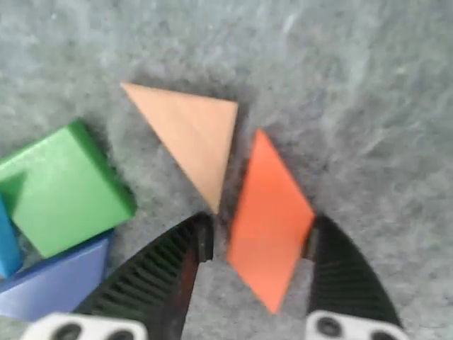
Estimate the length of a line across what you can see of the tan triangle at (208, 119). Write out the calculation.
Actual size ≈ 2.4 cm
Endpoints: (167, 150), (233, 101)
Size in pixels = √((233 − 167)² + (150 − 101)²) = 82 px
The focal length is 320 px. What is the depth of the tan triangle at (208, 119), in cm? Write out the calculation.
Distance from the camera = focal length × actual size ÷ size in pixels = 320 × 2.4 ÷ 82 = 9.4 cm
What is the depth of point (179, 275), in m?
0.092
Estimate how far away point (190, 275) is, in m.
0.103
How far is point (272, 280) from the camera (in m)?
0.119
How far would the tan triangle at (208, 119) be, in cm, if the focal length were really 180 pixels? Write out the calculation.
Distance from the camera = focal length × actual size ÷ size in pixels = 180 × 2.4 ÷ 82 = 5.3 cm
